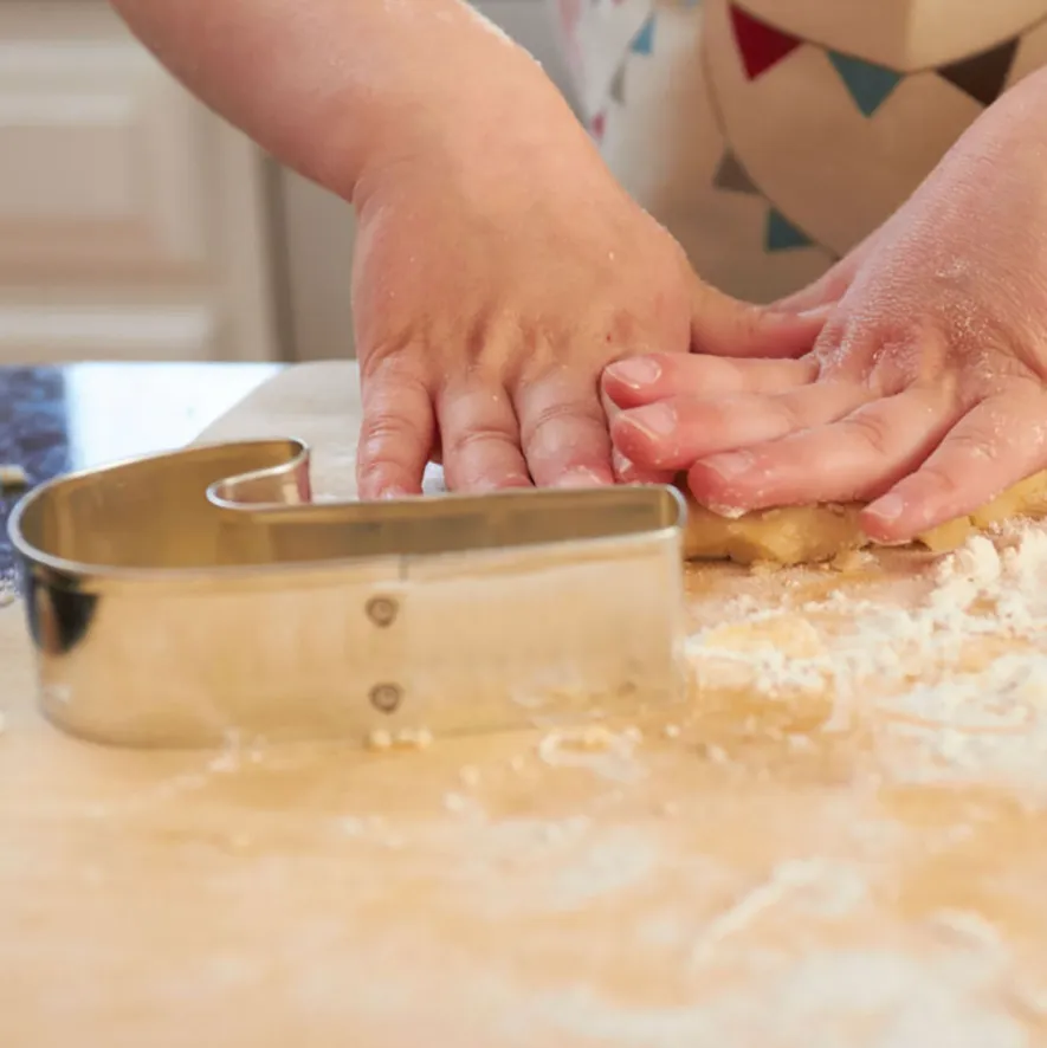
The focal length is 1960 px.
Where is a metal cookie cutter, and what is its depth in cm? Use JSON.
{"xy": [341, 601], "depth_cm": 26.2}
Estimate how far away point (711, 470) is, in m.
0.314
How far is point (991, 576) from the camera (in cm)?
30.9
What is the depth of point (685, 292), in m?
0.378
